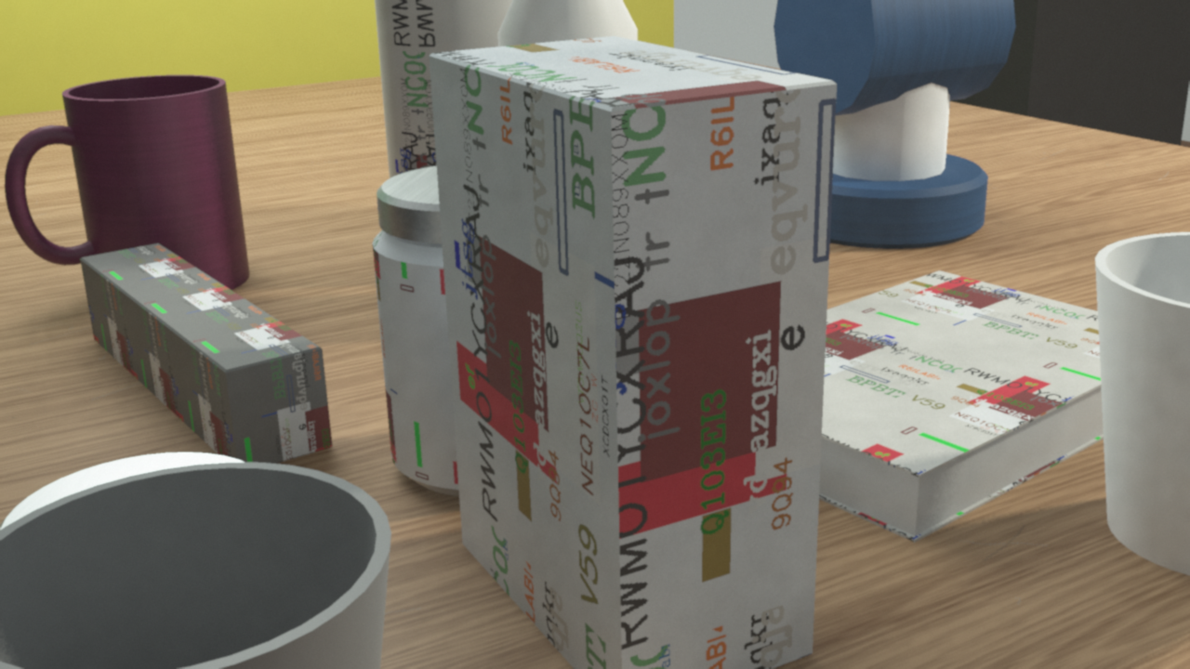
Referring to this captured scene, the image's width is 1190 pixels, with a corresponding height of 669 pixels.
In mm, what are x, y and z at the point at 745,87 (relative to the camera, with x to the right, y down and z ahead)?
(35, -58, 294)

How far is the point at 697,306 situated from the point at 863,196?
1.453 ft

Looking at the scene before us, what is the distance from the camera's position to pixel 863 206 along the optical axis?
0.720 meters

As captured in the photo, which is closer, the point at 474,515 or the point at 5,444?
the point at 474,515

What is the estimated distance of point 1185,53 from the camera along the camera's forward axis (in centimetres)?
277.2

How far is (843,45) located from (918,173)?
3.56 inches

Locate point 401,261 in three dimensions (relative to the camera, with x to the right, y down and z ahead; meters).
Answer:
(-0.065, -0.025, 0.423)

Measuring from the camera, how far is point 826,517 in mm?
433

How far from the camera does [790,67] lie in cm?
75.1

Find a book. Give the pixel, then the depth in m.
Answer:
(952, 398), 0.464 m

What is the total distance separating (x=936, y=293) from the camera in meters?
0.576

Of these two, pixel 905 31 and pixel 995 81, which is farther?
pixel 995 81

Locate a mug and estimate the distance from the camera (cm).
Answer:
(144,173), 64.0 cm

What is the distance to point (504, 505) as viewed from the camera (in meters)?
0.378

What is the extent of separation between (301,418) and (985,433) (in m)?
0.252

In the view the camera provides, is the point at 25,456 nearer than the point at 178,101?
Yes

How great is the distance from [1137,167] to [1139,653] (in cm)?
63.2

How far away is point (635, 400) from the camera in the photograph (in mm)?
300

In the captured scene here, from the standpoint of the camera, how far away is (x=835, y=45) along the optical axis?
0.710m
